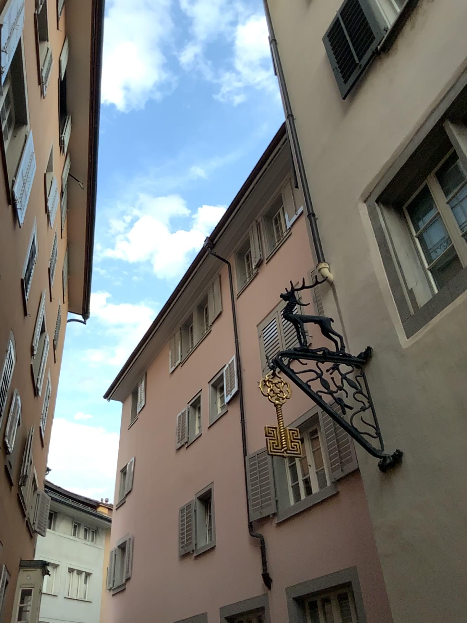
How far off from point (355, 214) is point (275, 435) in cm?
231

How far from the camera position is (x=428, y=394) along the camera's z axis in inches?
141

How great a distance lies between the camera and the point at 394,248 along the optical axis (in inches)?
171

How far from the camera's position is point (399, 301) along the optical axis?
4.11m

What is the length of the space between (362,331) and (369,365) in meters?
0.36

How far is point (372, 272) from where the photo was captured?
4.44 metres

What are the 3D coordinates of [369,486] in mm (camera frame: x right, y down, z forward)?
(1074, 1403, 4145)

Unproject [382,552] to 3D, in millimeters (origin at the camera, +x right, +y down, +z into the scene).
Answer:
(1088, 1789, 3852)

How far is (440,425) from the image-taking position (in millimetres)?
3424

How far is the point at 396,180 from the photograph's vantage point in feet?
14.6

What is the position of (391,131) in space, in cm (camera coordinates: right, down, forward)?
(137, -156, 456)

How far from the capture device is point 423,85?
13.8ft

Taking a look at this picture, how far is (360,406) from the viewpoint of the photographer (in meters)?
4.34

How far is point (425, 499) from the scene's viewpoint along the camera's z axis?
11.4ft
